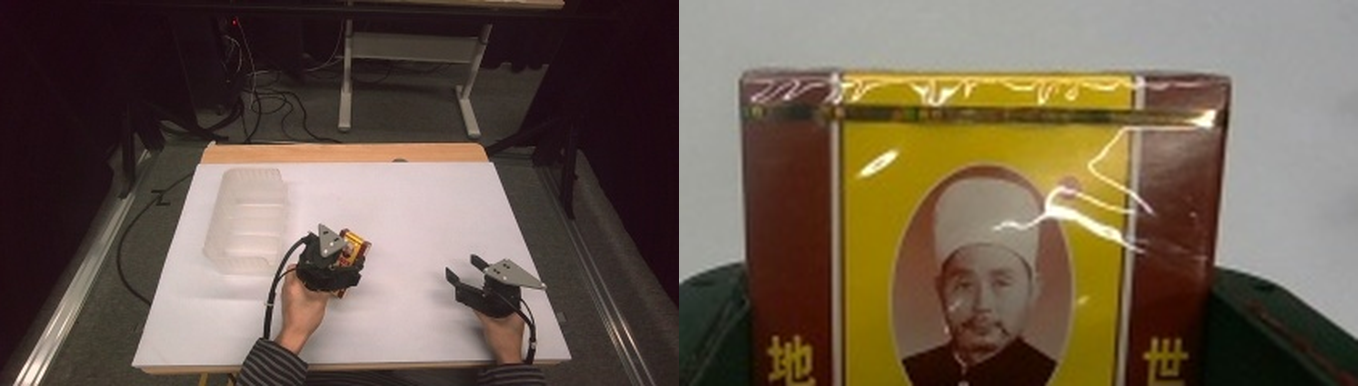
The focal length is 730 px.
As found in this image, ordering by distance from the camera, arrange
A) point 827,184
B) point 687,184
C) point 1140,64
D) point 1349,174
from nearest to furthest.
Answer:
point 827,184 → point 687,184 → point 1349,174 → point 1140,64

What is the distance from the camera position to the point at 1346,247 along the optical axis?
25.2cm

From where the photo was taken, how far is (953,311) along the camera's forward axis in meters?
0.082

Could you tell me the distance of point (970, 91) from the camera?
0.081 m

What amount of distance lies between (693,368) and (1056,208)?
0.043 meters

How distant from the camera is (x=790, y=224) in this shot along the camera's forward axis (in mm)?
79

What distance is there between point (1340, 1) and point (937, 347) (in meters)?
0.324

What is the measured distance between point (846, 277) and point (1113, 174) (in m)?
0.032

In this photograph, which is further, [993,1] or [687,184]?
[993,1]

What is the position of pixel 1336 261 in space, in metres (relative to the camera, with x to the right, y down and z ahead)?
(0.099, 0.023, 0.247)

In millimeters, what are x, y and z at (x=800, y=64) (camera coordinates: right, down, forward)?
(-85, -50, 276)

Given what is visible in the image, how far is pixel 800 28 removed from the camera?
0.957 ft

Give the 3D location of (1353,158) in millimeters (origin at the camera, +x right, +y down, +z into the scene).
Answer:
(117, -11, 282)

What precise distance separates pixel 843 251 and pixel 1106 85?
0.113 feet

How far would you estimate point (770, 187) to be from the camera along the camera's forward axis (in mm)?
78

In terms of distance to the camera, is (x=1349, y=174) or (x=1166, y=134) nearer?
(x=1166, y=134)

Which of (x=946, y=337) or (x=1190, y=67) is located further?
(x=1190, y=67)

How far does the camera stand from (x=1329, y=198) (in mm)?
267

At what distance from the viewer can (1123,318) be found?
0.086 metres

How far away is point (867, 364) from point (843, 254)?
13 millimetres

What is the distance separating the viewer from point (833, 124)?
7.9cm

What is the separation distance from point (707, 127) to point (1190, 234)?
207mm

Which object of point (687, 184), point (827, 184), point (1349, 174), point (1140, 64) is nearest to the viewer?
point (827, 184)
